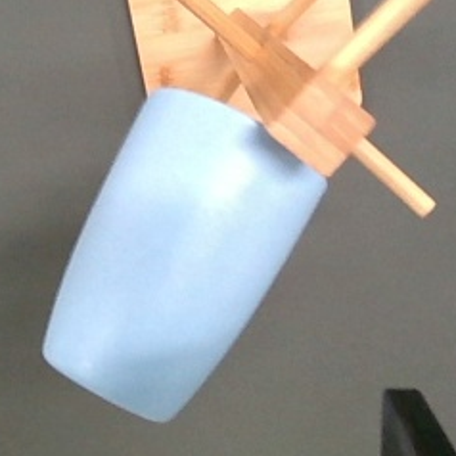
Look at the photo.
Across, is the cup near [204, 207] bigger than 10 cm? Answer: Nope.
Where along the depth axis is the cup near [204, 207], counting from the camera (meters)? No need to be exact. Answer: Roughly 0.25 m from the viewpoint.
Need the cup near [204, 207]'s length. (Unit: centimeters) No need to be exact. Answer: That's around 11 cm.
